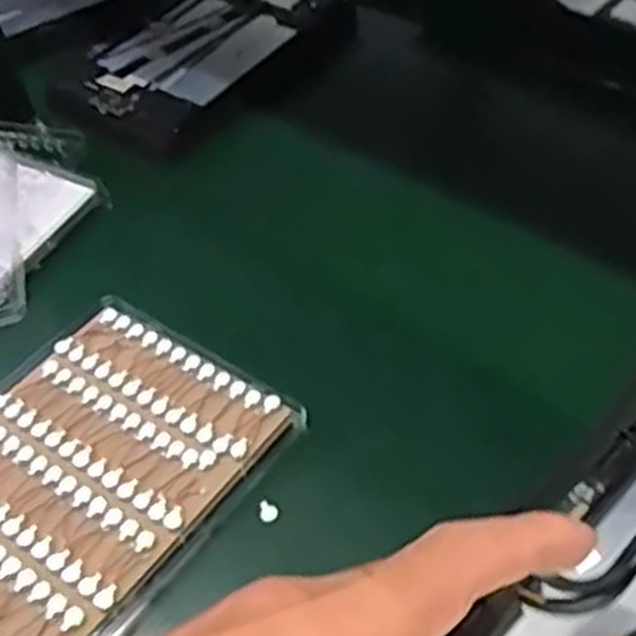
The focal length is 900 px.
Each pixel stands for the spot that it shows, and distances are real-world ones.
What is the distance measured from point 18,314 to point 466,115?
453 mm

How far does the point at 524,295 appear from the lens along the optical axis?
0.63 metres

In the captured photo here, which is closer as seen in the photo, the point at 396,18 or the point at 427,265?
the point at 427,265

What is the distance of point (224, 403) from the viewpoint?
52.4 cm

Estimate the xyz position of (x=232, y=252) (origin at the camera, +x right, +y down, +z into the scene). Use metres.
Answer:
(-0.060, -0.046, 0.641)

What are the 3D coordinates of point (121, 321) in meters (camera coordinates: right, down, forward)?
(-0.124, 0.003, 0.577)

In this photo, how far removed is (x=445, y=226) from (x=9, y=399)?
312 mm

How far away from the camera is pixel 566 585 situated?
253 millimetres

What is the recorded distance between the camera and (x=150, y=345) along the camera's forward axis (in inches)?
22.09

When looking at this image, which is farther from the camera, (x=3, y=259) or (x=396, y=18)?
(x=396, y=18)

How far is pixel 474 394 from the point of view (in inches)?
23.55

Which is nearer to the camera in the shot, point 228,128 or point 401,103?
point 228,128

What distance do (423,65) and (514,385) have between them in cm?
35.9

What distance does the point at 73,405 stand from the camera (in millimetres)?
535

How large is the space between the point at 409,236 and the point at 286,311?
0.10 meters

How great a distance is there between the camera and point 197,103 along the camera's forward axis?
745 mm

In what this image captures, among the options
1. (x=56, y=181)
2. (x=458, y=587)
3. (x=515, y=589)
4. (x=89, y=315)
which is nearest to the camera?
(x=458, y=587)

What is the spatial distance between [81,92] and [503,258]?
0.39 meters

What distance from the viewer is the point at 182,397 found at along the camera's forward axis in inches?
20.82

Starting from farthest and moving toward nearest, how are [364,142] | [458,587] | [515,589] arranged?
[364,142] > [515,589] > [458,587]

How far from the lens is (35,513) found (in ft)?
1.60

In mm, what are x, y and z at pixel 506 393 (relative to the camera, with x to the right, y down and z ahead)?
(128, 51, 603)

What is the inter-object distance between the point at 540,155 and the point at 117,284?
0.41 m
